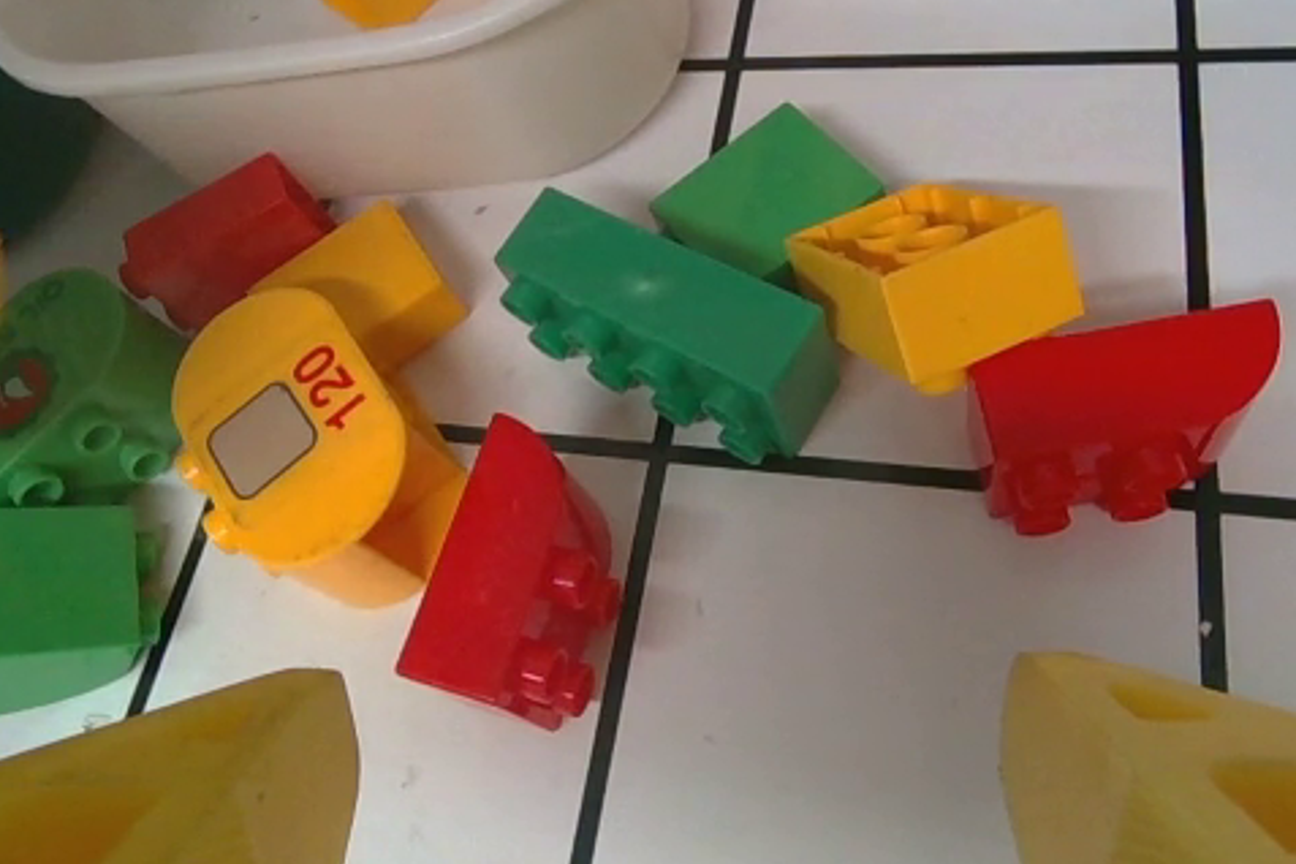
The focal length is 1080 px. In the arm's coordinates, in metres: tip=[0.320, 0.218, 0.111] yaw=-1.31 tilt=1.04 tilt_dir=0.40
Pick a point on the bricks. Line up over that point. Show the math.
Bricks: at (664, 316)
Where the gripper would land: (821, 848)
Error right in the picture ≈ -0.016 m
Error up in the picture ≈ 0.085 m
Picture right, in the arm's axes = (cos(yaw), sin(yaw)) = (cos(-1.31), sin(-1.31)) = (0.258, -0.966)
Picture up, in the arm's axes = (-sin(yaw), cos(yaw)) = (0.966, 0.258)
Move = error right · picture right + error up · picture up = -0.016 · (0.258, -0.966) + 0.085 · (0.966, 0.258) = (0.078, 0.037) m
Target = tip + move = (0.320, 0.218) + (0.078, 0.037) = (0.398, 0.255) m
Length of the move = √(0.078² + 0.037²) = 0.086 m
Lined up to begin with (within 0.02 m)? 0.086 ≥ 0.02, so no
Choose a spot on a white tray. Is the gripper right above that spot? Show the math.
White tray: at (460, 99)
Where the gripper would land: (821, 848)
Error right in the picture ≈ -0.053 m
Error up in the picture ≈ 0.133 m
Picture right, in the arm's axes = (cos(yaw), sin(yaw)) = (cos(-1.31), sin(-1.31)) = (0.258, -0.966)
Picture up, in the arm's axes = (-sin(yaw), cos(yaw)) = (0.966, 0.258)
Move = error right · picture right + error up · picture up = -0.053 · (0.258, -0.966) + 0.133 · (0.966, 0.258) = (0.115, 0.086) m
Target = tip + move = (0.320, 0.218) + (0.115, 0.086) = (0.435, 0.304) m
Length of the move = √(0.115² + 0.086²) = 0.144 m
Lined up (within 0.02 m)? 0.144 ≥ 0.02, so no
